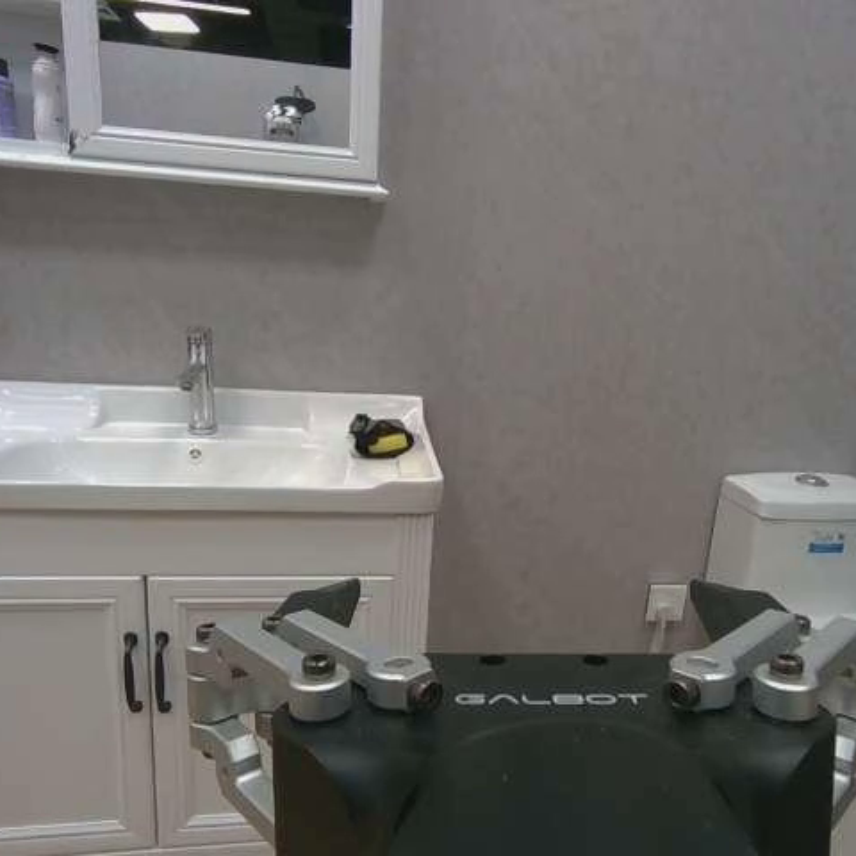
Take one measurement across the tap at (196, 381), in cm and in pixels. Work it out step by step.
Real size ≈ 19.5 cm
Edge pixels: (193, 327), (199, 433)
Apparent size = sqrt((199 - 193)^2 + (433 - 327)^2) = 106 px
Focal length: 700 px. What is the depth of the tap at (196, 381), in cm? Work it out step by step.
Depth = focal length * real size / apparent size = 700 * 19.5 / 106 = 128.8 cm
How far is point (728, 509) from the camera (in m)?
1.521
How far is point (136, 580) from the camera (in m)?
0.928
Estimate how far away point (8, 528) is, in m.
0.882
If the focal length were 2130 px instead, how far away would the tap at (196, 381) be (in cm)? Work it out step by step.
Depth = focal length * real size / apparent size = 2130 * 19.5 / 106 = 391.8 cm
